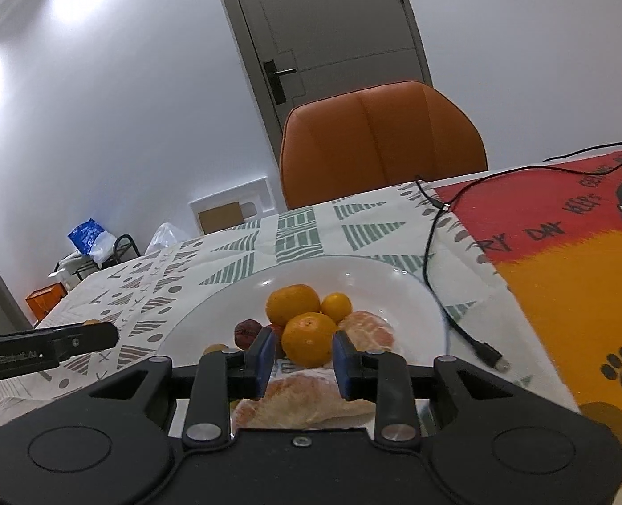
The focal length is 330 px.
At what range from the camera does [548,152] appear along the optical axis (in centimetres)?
76.8

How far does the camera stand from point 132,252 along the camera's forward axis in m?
1.847

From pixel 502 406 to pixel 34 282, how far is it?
2.987 m

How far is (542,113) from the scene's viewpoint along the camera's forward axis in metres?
0.727

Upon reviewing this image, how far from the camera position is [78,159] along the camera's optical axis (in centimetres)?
160.8

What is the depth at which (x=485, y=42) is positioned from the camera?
85.1cm

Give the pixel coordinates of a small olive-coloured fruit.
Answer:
(217, 348)

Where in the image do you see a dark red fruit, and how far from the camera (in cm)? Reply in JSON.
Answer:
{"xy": [245, 333], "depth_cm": 24.6}

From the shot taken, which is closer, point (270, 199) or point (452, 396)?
point (452, 396)

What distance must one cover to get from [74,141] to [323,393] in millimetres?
2132

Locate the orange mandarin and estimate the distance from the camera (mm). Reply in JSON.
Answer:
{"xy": [308, 337], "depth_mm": 213}

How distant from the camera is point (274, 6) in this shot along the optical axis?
1302 millimetres

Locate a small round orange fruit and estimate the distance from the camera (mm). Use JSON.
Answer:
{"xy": [336, 306], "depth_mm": 246}

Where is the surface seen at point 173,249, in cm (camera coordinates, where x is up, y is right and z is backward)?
(0.5, -23.8, -54.2)

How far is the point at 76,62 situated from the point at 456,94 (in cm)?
205.0

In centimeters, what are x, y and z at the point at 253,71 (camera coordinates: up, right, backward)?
(90.0, -27.9, -145.7)

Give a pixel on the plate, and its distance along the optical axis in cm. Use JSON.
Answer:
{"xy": [404, 284], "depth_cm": 22.7}

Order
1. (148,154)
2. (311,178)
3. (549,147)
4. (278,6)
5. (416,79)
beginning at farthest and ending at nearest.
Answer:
(148,154), (416,79), (278,6), (549,147), (311,178)

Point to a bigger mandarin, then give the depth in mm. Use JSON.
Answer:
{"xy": [293, 304], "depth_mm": 242}

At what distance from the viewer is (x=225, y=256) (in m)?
0.440

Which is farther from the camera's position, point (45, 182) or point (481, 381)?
point (45, 182)

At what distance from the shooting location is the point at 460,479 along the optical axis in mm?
40

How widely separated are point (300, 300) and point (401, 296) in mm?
73
